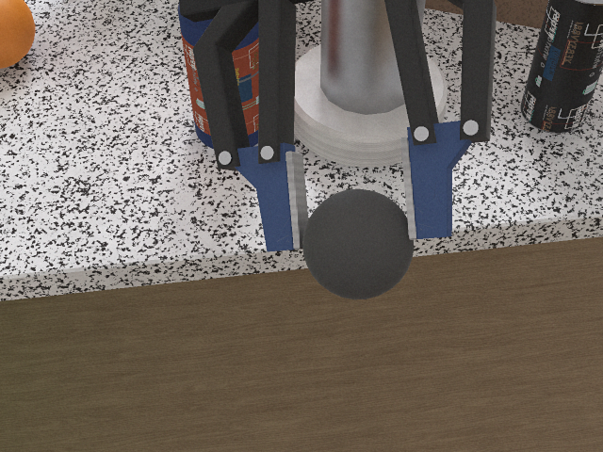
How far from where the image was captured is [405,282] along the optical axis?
1687 millimetres

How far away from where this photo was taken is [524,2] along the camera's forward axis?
75.1 centimetres

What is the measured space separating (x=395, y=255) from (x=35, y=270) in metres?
0.407

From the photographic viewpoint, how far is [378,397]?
1.523 meters

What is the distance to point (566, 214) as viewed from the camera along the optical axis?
2.048ft

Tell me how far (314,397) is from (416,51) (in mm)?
1325

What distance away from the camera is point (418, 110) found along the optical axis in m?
0.253

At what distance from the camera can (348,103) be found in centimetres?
64.1

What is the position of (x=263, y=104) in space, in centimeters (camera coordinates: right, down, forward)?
(-1.2, -4.0, 26.9)

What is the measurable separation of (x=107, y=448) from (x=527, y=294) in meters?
0.867

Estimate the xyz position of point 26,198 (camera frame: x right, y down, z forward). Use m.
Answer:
(-0.213, -0.022, 0.639)

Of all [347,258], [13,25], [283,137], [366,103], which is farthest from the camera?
[13,25]

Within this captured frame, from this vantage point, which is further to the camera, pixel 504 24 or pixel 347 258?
pixel 504 24

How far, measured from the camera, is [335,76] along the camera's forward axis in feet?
2.067

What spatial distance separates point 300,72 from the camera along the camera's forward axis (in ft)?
2.222

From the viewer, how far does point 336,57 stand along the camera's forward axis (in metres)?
0.616

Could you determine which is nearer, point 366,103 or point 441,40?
point 366,103

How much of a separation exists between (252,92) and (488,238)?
212mm

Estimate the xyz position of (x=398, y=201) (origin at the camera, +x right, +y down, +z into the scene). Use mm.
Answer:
(74, -19, 634)

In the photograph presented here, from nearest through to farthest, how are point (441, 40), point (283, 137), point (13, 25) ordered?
point (283, 137) < point (13, 25) < point (441, 40)

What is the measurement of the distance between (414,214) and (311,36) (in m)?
0.535

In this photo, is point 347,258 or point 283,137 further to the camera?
point 283,137
